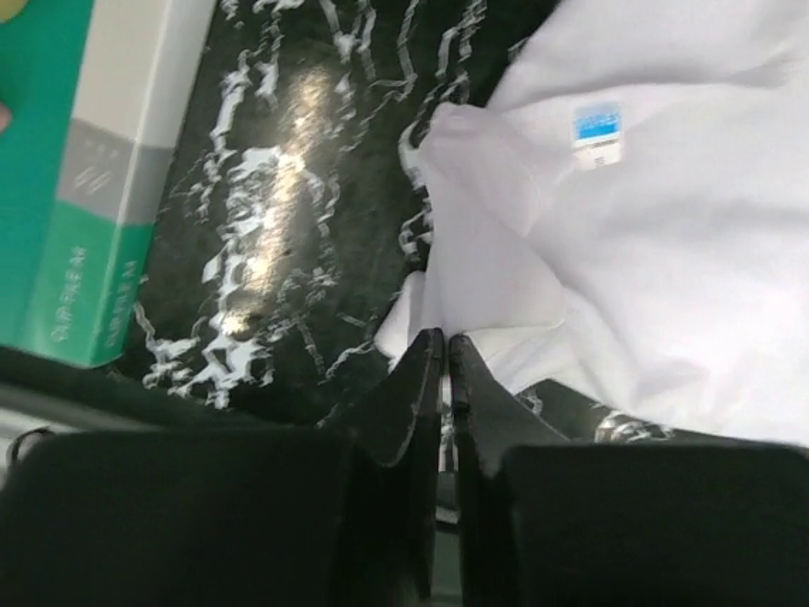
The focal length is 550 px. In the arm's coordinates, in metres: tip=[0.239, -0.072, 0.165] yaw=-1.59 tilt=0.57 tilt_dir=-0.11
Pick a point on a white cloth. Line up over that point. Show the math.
White cloth: pixel (705, 282)
Going straight down, the gripper lands at: (433, 223)
Gap right in the image ≈ 0.157 m
Gap up in the image ≈ -0.034 m
Image right, in the arm's axes = (cos(yaw), sin(yaw)) = (cos(-1.59), sin(-1.59)) = (-0.019, -1.000)
Image up, in the arm's axes = (-sin(yaw), cos(yaw)) = (1.000, -0.019)
Move = gap right · image right + gap up · image up = 0.157 · (-0.019, -1.000) + (-0.034) · (1.000, -0.019) = (-0.037, -0.156) m
Target = tip + move = (0.239, -0.072) + (-0.037, -0.156) = (0.202, -0.228) m
Length of the move = √((-0.037)² + (-0.156)²) = 0.160 m
Already lined up (within 0.02 m)? 0.160 ≥ 0.02, so no
